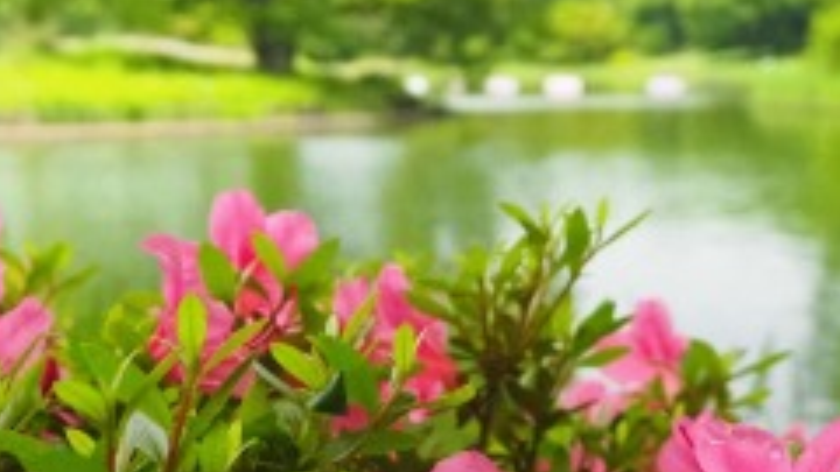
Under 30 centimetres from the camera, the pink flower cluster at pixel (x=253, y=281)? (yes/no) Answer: No
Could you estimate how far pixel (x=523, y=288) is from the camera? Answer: 47.7 centimetres
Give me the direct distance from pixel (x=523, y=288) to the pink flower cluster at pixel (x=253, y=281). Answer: 6.9 centimetres
